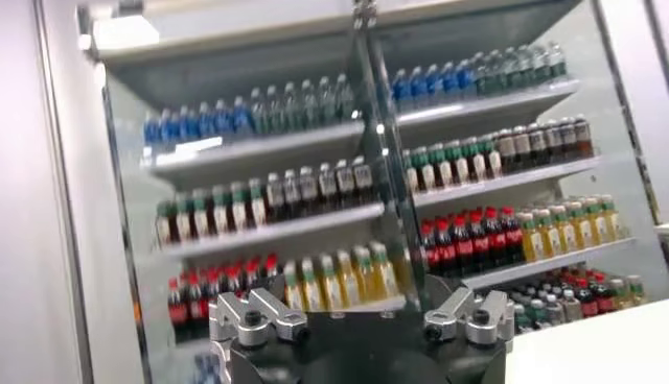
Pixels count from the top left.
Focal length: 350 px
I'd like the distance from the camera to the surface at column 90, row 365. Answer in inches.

68.8 inches

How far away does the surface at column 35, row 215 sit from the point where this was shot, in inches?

71.4 inches

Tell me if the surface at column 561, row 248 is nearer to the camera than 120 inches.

Yes

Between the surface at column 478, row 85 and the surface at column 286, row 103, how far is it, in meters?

0.822 meters

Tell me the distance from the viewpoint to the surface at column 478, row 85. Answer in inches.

58.2 inches

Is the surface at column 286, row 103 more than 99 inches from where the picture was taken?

No

